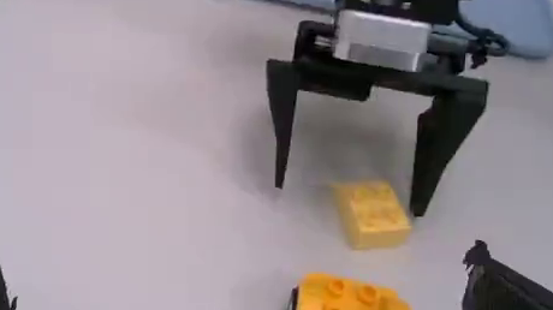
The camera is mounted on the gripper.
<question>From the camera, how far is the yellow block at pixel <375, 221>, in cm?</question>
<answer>28.1 cm</answer>
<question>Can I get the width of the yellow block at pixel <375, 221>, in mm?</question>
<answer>36 mm</answer>
